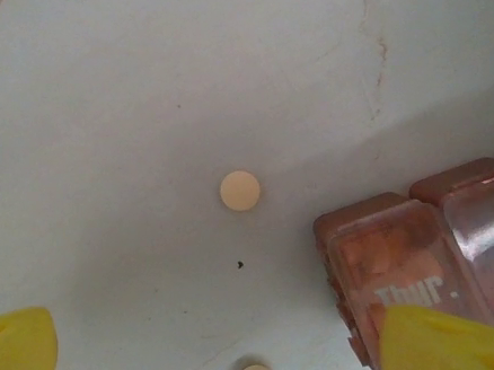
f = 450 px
- Looking at the picture, what's the actual width of the small pale pill at (x=240, y=186)? Use cm. Roughly is fine.
- 1 cm
- What is the depth value of the small pale pill at (x=240, y=186)? Use cm. Roughly is fine.
- 12 cm
